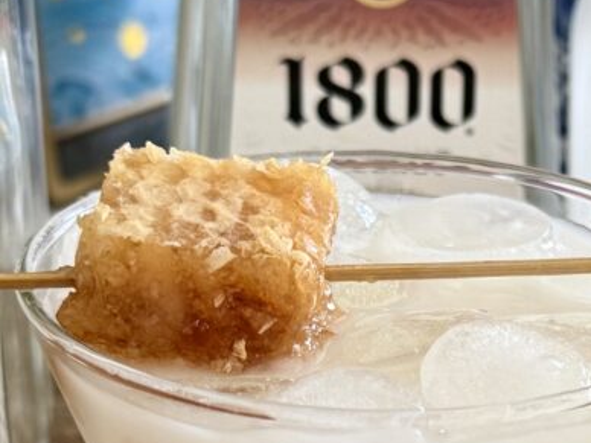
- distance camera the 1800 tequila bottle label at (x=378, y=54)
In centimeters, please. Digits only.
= 55.7
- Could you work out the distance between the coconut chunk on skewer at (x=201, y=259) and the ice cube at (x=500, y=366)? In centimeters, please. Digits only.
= 4.5
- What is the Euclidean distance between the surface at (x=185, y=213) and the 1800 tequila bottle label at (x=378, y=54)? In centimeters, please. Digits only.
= 18.7
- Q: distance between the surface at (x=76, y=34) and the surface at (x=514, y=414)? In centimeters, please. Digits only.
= 31.2
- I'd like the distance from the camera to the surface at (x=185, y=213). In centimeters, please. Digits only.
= 37.9
